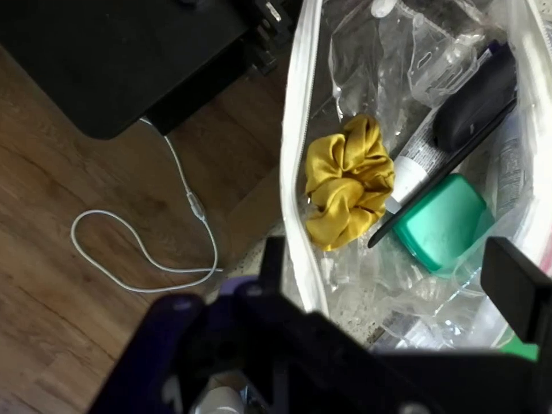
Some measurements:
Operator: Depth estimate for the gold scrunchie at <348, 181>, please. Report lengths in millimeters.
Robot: 282 mm.
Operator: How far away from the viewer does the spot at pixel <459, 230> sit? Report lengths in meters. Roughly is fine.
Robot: 0.36 m.
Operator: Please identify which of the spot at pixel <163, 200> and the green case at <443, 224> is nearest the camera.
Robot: The green case at <443, 224>.
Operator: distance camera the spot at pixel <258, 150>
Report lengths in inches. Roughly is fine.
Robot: 48 in.
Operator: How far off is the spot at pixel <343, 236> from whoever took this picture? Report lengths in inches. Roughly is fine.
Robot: 12 in.
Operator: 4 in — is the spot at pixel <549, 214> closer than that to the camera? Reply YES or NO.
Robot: NO.
